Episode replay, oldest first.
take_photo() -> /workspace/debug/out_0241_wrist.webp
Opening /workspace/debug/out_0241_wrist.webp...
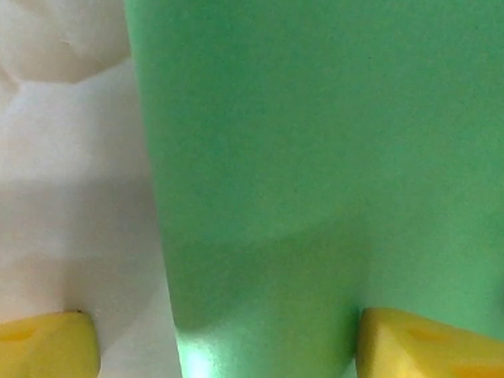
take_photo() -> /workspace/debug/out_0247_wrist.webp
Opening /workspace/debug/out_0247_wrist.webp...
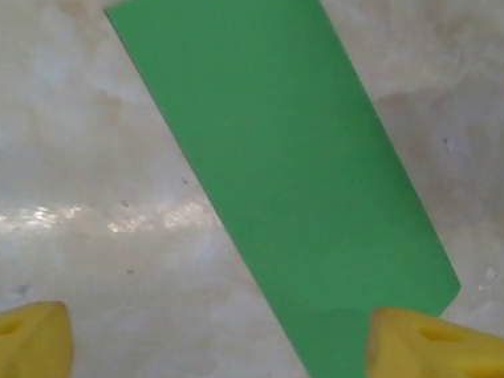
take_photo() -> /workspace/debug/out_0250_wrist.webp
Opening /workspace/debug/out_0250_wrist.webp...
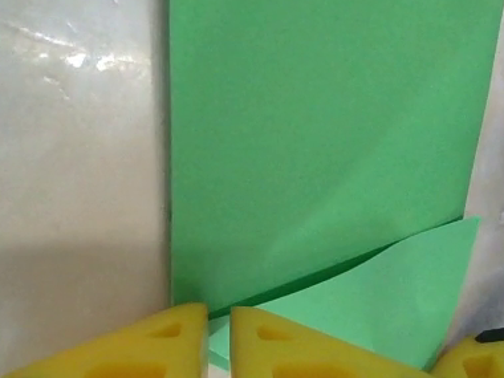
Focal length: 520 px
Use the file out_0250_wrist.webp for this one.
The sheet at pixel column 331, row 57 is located five centimetres from the end effector's fingertips.
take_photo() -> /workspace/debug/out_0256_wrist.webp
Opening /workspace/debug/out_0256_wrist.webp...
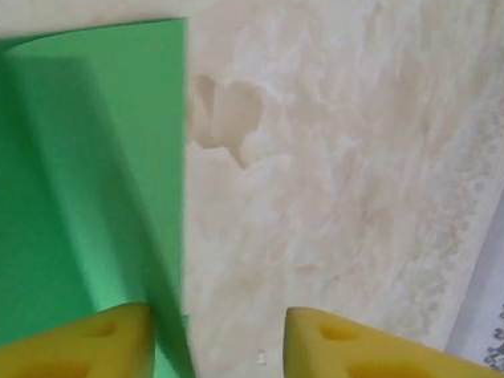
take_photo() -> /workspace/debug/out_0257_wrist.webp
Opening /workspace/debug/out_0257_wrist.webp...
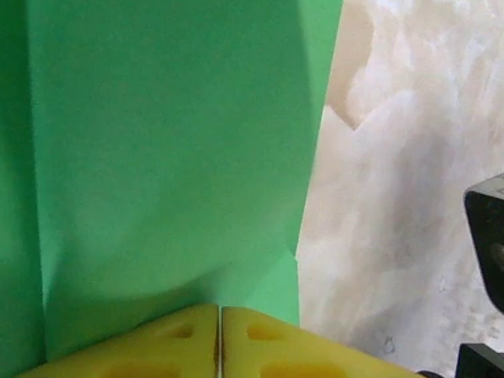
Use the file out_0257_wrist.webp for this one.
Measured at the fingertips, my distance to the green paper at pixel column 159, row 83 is five centimetres.
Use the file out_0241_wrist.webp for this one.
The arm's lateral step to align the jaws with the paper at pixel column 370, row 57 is two centimetres right.
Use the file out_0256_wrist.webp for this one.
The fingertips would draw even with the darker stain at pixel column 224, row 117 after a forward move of nine centimetres.
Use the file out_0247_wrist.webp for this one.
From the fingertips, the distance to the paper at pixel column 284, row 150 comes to fourteen centimetres.
